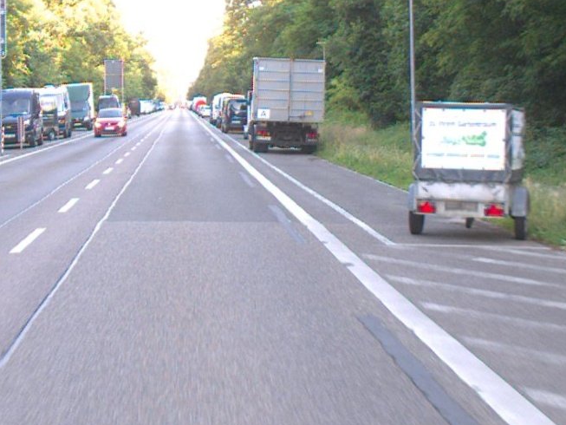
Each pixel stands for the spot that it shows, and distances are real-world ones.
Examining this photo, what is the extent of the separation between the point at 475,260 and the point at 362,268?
163 centimetres

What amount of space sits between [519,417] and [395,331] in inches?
114

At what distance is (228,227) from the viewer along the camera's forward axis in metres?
18.5

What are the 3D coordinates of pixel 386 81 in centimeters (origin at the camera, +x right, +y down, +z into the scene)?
(513, -626, 6996)

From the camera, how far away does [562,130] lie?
40452 millimetres

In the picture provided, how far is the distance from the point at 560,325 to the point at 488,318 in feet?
1.85

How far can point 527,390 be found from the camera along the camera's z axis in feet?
26.7

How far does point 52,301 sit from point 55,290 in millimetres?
417

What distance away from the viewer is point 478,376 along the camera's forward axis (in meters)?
8.50

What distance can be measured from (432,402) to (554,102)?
118 feet

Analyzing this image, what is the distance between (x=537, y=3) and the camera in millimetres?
34562

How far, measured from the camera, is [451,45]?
151 ft

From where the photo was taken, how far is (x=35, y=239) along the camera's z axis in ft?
54.7

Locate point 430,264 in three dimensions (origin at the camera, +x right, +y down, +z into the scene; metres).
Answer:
(1.52, 0.51, 14.67)

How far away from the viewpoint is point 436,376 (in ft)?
27.7

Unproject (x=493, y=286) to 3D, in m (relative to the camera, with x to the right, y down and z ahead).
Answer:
(1.90, 0.63, 12.88)

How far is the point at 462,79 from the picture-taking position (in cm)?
5179
